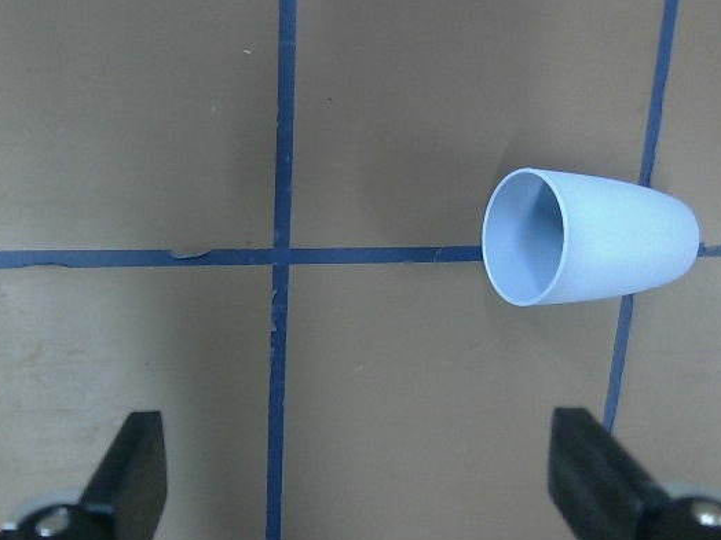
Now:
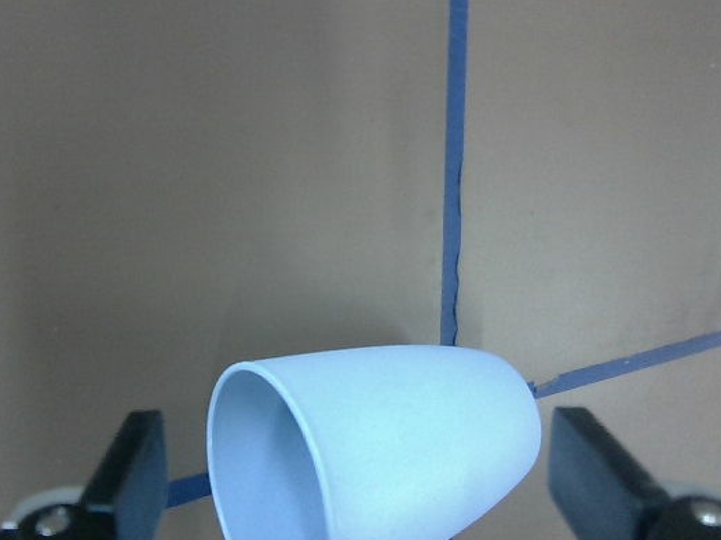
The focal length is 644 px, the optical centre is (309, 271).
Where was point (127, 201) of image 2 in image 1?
[458, 78]
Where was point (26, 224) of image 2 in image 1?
[407, 85]
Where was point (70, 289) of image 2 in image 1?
[422, 123]
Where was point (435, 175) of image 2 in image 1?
[646, 83]
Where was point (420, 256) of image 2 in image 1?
[628, 137]
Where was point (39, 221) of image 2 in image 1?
[413, 84]
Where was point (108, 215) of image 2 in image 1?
[447, 84]
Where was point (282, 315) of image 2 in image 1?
[533, 160]
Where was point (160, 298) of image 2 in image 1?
[466, 137]
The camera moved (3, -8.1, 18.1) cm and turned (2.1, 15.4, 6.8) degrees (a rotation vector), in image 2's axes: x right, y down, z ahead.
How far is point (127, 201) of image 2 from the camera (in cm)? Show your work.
Match in image 1: (458, 78)
Lens distortion: small
With the camera's turn undone = (458, 78) rotated by (-2.1, -15.4, -6.8) degrees = (260, 102)
Disparity in x = 260 - 127 = 133 px
Pixels from centre = 260 - 309 = -49 px
Depth = (focal length · move right - pixels from centre · move ahead) / disparity = (644 · 3 - (-49) · 18.1) / 133 = (1932 - (-886.9)) / 133 = 2818.9 / 133 = 21.2 cm
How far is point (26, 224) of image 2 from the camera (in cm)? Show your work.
Match in image 1: (407, 85)
Lens distortion: small
With the camera's turn undone = (407, 85) rotated by (-2.1, -15.4, -6.8) degrees = (212, 110)
Disparity in x = 212 - 26 = 186 px
Pixels from centre = 212 - 309 = -97 px
Depth = (focal length · move right - pixels from centre · move ahead) / disparity = (644 · 3 - (-97) · 18.1) / 186 = (1932 - (-1755.7)) / 186 = 3687.7 / 186 = 19.8 cm
